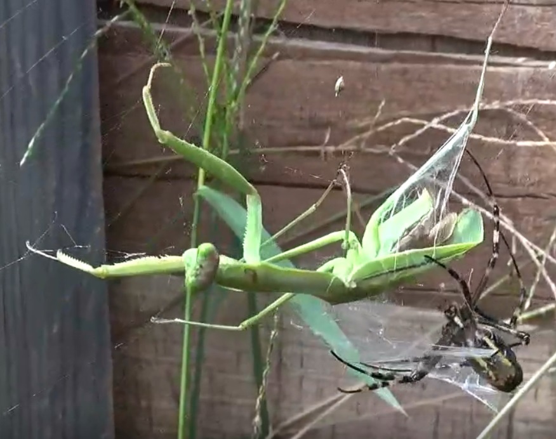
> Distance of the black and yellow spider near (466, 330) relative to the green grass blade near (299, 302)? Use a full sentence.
The estimated distance from the black and yellow spider near (466, 330) to the green grass blade near (299, 302) is 3.6cm.
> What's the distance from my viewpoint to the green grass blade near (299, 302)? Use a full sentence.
The distance between the camera and the green grass blade near (299, 302) comes out to 19.4cm.
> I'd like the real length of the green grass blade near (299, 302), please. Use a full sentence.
In the real world, the longest dimension of the green grass blade near (299, 302) is about 6.3cm.
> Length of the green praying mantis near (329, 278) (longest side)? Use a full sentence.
Measured along its longest side, the green praying mantis near (329, 278) is about 8.2cm.
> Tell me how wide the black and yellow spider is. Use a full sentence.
To fit around the black and yellow spider, the fingers should spread 4.0cm.
